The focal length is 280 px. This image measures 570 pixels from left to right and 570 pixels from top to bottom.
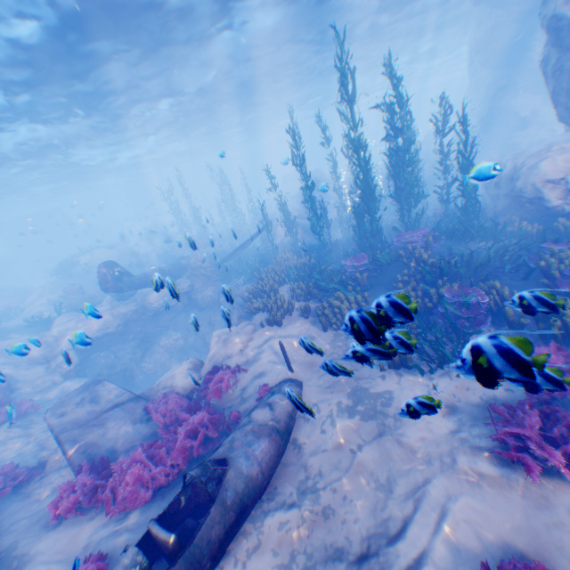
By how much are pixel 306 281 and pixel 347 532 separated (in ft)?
26.2

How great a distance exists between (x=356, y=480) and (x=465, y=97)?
3977cm

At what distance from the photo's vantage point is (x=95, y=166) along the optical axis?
118 feet

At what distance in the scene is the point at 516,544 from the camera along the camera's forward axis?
12.4 ft

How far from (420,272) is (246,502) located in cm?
800

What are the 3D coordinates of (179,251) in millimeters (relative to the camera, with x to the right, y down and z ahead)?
(-10994, -3479, 29688)

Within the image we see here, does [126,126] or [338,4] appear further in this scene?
[126,126]

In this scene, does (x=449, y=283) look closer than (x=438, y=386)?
No

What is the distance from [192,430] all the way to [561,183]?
13797 mm

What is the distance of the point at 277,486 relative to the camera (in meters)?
5.36

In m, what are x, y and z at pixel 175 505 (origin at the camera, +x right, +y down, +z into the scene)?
(-1.83, 3.67, 4.75)

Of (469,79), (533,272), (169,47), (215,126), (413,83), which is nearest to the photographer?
(533,272)

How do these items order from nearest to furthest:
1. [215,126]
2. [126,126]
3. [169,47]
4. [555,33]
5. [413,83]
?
1. [555,33]
2. [169,47]
3. [126,126]
4. [215,126]
5. [413,83]

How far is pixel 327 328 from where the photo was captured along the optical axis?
9711 millimetres

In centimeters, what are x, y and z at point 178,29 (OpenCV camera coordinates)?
(-507, -1215, 1357)

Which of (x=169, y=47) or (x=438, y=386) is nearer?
(x=438, y=386)

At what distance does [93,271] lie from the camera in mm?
29156

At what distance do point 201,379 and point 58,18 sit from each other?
1431cm

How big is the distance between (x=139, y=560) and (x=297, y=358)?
18.5 feet

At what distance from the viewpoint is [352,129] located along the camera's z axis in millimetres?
10008

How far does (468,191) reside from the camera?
10.7 metres

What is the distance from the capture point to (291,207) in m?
34.5

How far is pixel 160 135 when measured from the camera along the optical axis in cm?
3120
